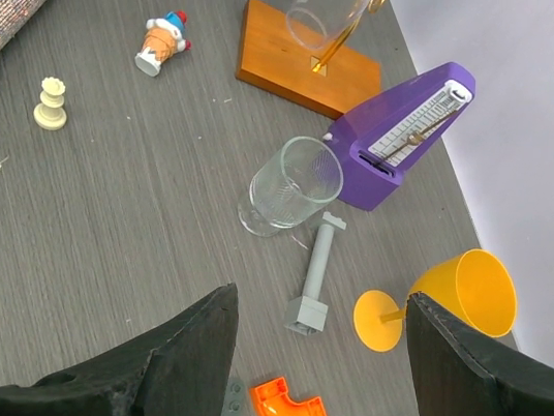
Distance from the jaw tips to the yellow goblet near (472,292) along the approach axis?
Options: 10.9 centimetres | 17.1 centimetres
17.1 centimetres
side-to-side offset of the yellow goblet near (472,292) from fingertips
Options: right by 14.9 centimetres | left by 14.9 centimetres
right by 14.9 centimetres
